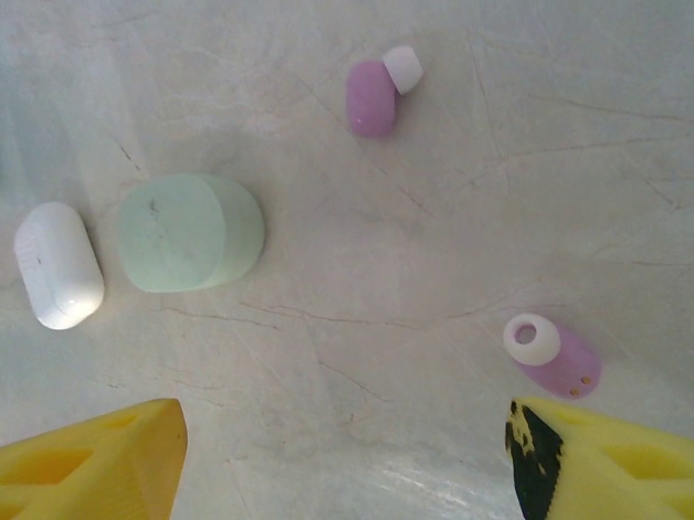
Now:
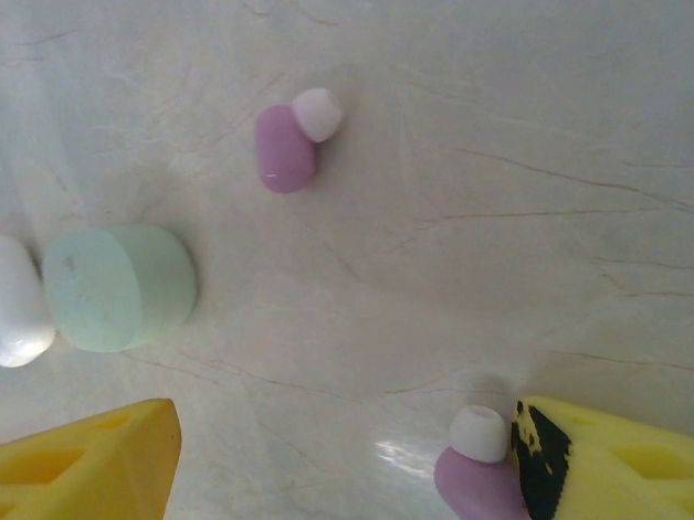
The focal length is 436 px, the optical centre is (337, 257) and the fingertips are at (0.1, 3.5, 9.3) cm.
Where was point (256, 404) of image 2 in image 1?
[318, 344]
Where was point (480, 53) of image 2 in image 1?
[548, 15]
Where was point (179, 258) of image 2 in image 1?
[251, 209]
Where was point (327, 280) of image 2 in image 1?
[398, 219]
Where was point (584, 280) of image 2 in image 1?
[637, 198]
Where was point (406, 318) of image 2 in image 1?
[473, 246]
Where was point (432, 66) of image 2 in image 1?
[505, 28]
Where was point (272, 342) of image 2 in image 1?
[339, 282]
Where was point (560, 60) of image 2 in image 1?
[616, 19]
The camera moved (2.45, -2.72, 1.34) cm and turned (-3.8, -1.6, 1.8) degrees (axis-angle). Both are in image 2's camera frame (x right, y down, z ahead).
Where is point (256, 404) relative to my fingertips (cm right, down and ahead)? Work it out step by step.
In image 1: (318, 344)
Lens distortion: small
With the camera's turn undone = (318, 344) rotated by (3.8, 1.6, -1.8) degrees = (333, 315)
Parallax in y = 315 - 404 = -89 px
Pixels from centre = 315 - 257 = 58 px
Depth = (focal length * move down - pixels from centre * move ahead) / parallax = (436 * (-2.72) - 58 * 1.34) / (-89) = (-1185.92 - 77.72) / (-89) = -1263.64 / (-89) = 14.2 cm
Right of the camera = (x - centre x) * depth / focal length = (256 - 337) * 14.2 / 436 = -2.6 cm
Down from the camera = (y - centre y) * depth / focal length = (404 - 257) * 14.2 / 436 = 4.8 cm
From the fingertips = (right, down, depth) - fingertips = (-2.6, 4.8, 14.2) - (0.1, 3.5, 9.3) = (-2.7, 1.3, 4.9) cm
Between the fingers? no
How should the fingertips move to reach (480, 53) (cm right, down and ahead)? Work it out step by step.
In image 1: (548, 15)
Lens distortion: small
With the camera's turn undone = (548, 15) rotated by (3.8, 1.6, -1.8) degrees = (564, -35)
Parallax in y = -35 - 53 = -88 px
Pixels from centre = -35 - 257 = -292 px
Depth = (focal length * move down - pixels from centre * move ahead) / parallax = (436 * (-2.72) - (-292) * 1.34) / (-88) = (-1185.92 - (-391.28)) / (-88) = -794.64 / (-88) = 9.0 cm
Right of the camera = (x - centre x) * depth / focal length = (480 - 337) * 9.0 / 436 = 3.0 cm
Down from the camera = (y - centre y) * depth / focal length = (53 - 257) * 9.0 / 436 = -4.2 cm
From the fingertips = (right, down, depth) - fingertips = (3.0, -4.2, 9.0) - (0.1, 3.5, 9.3) = (2.9, -7.7, -0.3) cm
Between the fingers? no
